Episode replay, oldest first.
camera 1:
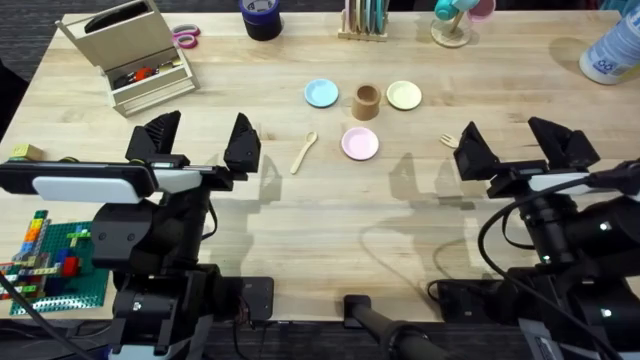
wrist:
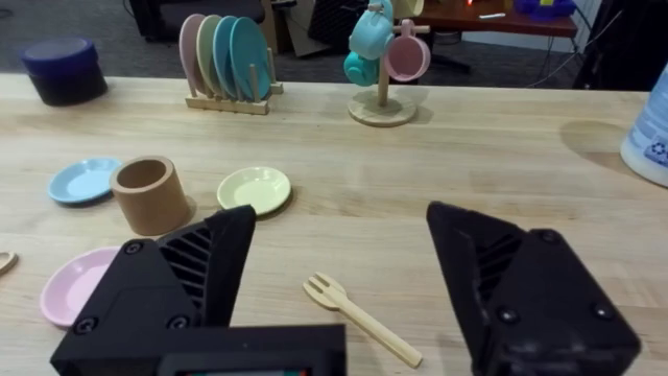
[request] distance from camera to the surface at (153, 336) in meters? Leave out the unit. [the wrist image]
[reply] 0.103
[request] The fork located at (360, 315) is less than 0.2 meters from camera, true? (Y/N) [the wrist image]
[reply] N
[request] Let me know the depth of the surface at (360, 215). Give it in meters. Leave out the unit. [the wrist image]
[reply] 0.403
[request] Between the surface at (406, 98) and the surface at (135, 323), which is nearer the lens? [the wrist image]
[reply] surface at (135, 323)
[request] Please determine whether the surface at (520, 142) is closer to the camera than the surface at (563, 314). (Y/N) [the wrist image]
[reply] N
